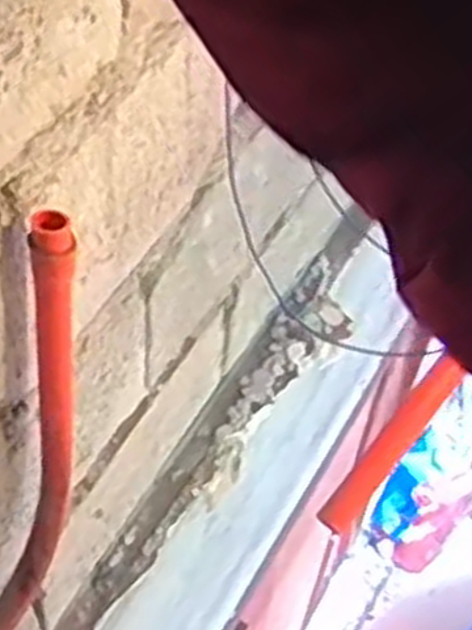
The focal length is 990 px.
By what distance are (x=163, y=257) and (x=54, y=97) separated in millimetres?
335

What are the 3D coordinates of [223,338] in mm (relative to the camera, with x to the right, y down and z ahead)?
(-17, 30, 1268)

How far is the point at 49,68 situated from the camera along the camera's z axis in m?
0.588

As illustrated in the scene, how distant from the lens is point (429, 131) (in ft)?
1.014

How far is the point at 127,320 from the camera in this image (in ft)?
2.971

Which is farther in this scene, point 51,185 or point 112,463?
point 112,463

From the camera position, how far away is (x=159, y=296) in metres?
0.960

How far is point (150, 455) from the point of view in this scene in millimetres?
1170

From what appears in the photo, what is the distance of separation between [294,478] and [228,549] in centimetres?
19.6

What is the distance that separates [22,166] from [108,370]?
339 millimetres

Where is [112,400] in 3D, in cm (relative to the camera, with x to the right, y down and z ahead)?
(-12.1, 8.4, 96.3)

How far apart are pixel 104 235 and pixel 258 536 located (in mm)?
1347

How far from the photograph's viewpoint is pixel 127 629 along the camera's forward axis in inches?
72.91

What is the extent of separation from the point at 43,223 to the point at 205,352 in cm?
61.9

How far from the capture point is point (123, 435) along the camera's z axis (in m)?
1.060

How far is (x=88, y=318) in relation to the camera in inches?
32.25

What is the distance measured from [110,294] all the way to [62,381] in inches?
5.57

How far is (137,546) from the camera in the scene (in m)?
1.199

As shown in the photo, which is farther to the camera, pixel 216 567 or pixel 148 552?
pixel 216 567

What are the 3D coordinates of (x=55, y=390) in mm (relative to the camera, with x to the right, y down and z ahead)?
(-134, 57, 729)

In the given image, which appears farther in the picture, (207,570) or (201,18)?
(207,570)

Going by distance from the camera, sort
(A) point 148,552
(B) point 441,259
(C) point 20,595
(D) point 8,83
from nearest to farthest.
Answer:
(B) point 441,259
(D) point 8,83
(C) point 20,595
(A) point 148,552

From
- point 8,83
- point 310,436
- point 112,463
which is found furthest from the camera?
point 310,436
